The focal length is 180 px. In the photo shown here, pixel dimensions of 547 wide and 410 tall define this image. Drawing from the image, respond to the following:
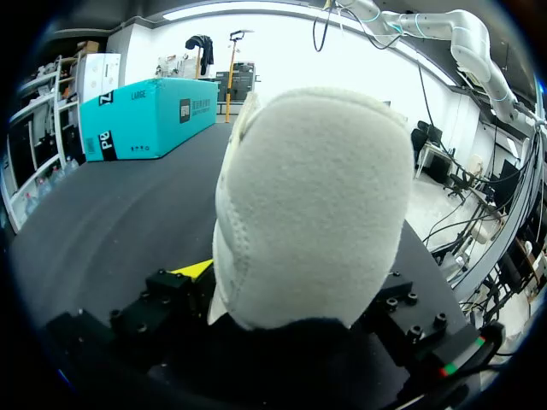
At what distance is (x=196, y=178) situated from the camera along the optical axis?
0.772ft

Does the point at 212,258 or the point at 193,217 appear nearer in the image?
the point at 212,258

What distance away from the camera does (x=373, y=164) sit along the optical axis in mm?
42

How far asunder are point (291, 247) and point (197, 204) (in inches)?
6.63

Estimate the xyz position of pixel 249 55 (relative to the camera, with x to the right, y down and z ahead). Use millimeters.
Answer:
(-455, -2341, 2163)

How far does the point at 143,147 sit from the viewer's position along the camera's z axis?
0.266m

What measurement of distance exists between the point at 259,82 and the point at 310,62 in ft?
3.006

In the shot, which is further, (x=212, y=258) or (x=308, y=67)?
(x=308, y=67)

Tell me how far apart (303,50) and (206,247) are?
3.221 metres

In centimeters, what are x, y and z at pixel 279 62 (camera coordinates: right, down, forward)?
(2.5, -221.6, 226.8)

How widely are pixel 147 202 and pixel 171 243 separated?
0.082 meters

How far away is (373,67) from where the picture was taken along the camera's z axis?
220.4 cm

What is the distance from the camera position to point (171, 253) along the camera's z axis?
0.419 ft

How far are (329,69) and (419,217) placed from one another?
2603mm

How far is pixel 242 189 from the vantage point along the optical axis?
1.97 inches

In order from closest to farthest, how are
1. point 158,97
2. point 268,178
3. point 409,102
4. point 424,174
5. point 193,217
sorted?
point 268,178 < point 193,217 < point 158,97 < point 409,102 < point 424,174

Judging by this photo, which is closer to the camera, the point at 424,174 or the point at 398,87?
the point at 398,87

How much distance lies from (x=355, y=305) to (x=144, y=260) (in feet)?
0.500

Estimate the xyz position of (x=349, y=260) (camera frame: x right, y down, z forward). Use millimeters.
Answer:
(20, 17, 46)

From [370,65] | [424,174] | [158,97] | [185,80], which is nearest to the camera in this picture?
[158,97]

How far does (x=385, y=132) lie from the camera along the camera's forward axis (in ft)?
0.134

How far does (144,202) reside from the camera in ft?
0.570

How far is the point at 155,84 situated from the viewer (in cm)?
20.6
